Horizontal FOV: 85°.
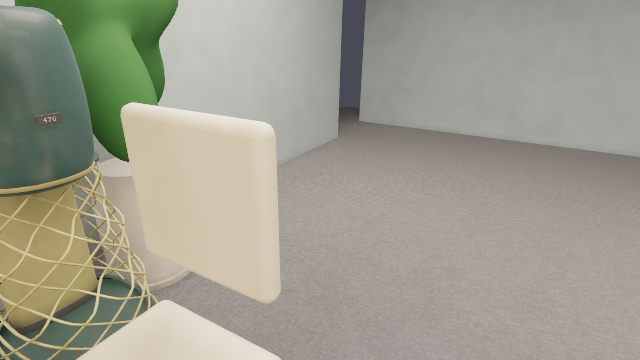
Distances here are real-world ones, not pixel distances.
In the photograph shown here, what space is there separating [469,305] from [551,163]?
2926 millimetres

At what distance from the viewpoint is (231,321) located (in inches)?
64.06

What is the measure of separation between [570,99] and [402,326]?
4.199 meters

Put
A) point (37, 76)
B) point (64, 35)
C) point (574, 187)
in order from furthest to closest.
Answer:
point (574, 187) > point (64, 35) > point (37, 76)

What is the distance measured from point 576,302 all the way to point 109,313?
218.2 cm

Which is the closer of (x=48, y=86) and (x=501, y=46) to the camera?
(x=48, y=86)

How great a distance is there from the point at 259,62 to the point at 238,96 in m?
0.399

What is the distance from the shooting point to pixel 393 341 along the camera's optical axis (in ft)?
5.031

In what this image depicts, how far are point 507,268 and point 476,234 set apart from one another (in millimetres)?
388

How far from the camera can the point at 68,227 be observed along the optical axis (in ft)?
4.286

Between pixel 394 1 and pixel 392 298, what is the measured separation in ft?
14.877

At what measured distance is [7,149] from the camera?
0.911 meters

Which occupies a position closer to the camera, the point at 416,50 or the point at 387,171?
the point at 387,171

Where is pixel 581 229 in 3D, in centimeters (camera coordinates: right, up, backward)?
(187.5, -35.5, -249.8)

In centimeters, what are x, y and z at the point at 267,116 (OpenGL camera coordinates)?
(-50.6, 61.2, -335.6)

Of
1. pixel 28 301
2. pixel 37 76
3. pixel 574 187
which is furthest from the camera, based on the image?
pixel 574 187

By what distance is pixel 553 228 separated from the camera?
8.217 ft

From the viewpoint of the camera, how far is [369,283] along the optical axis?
1900mm

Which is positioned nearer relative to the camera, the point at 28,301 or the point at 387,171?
the point at 28,301

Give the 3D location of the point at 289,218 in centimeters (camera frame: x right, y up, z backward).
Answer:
(-22.6, -28.5, -258.1)

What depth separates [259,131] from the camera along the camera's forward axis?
2.091ft

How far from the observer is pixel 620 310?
173.7 centimetres

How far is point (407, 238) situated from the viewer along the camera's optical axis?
92.28 inches
